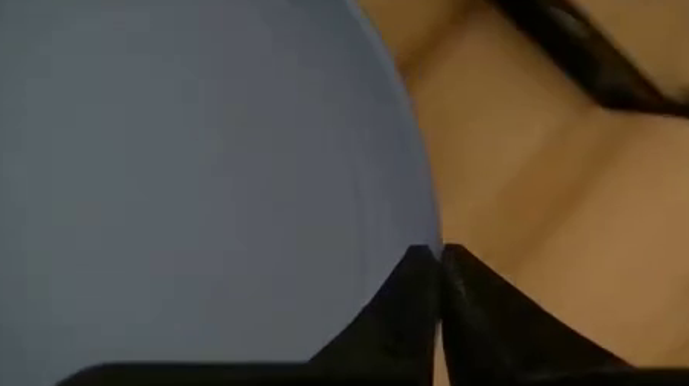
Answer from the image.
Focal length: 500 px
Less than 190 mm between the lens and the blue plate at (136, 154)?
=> yes
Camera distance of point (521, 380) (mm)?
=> The camera is 55 mm from point (521, 380).
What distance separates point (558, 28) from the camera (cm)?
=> Approximately 14.6 cm.
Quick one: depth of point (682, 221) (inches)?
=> The depth is 6.0 in.
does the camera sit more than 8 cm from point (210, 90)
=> yes
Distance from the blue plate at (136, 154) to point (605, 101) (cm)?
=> Estimated: 14.5 cm.
